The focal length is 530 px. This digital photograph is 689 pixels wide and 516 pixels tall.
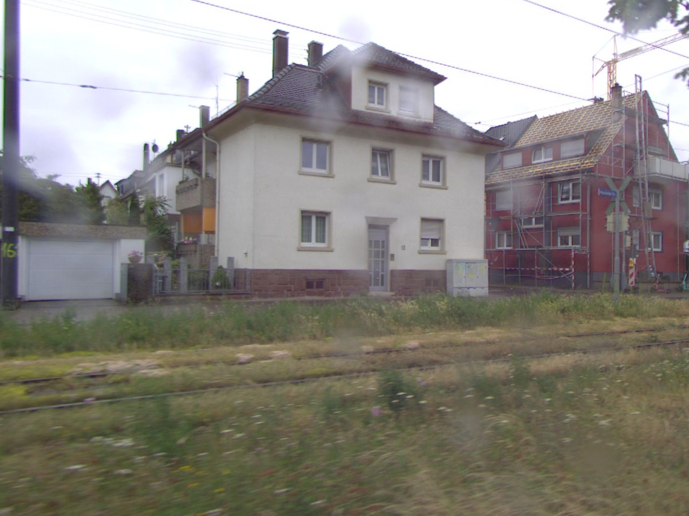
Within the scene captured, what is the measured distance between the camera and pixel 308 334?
35.1ft

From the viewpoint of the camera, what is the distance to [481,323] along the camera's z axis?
12.4 m

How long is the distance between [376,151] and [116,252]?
10.7m

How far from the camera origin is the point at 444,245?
2356 centimetres

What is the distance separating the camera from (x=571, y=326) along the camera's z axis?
12.1 m

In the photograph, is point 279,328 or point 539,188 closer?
point 279,328

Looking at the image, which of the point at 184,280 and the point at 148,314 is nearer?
the point at 148,314

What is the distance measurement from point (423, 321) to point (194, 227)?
17412 mm

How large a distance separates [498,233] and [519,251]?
265 cm

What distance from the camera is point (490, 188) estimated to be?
122ft

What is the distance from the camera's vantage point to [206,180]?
23.3 meters

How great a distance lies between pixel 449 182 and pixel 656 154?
19.9m

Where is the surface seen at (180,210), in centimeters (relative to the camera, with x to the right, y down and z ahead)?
(-781, -221, 2637)

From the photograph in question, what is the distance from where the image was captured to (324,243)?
69.2ft

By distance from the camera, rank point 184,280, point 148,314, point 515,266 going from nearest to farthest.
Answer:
point 148,314
point 184,280
point 515,266

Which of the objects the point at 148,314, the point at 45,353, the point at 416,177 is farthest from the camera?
the point at 416,177

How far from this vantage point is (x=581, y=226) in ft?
101

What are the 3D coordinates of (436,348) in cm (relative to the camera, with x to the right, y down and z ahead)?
(158, 149, 901)

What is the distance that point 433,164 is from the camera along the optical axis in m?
23.8

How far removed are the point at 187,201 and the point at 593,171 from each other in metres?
21.7

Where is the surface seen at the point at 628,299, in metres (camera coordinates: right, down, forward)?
(9.25, 1.32, 16.55)

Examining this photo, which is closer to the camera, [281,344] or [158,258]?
[281,344]

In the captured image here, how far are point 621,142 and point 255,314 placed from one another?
27681mm
